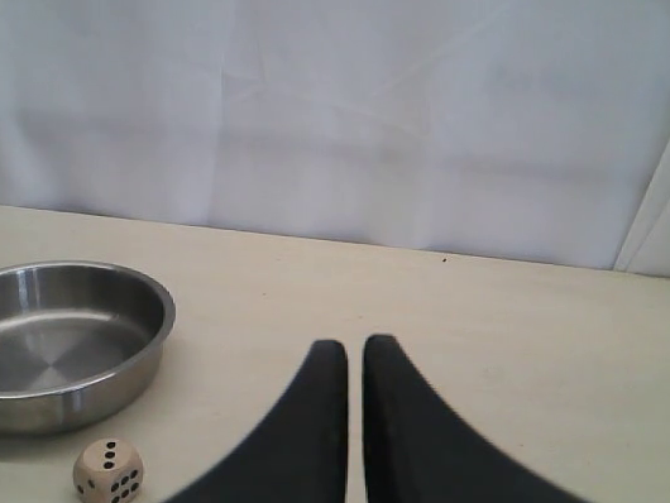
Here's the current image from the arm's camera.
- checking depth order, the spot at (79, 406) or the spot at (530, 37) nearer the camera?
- The spot at (79, 406).
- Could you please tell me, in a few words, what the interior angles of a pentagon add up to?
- 540 degrees
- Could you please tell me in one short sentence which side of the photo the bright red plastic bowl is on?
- The bowl is on the left, but it is silver-coloured metal rather than bright red plastic.
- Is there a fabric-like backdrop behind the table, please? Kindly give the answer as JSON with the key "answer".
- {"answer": "yes"}
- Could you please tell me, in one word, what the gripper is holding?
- Nothing
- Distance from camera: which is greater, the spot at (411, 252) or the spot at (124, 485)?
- The spot at (411, 252).
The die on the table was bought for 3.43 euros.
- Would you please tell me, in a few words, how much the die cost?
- 3.43 euros
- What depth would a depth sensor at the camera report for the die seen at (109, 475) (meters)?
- 0.348 m.
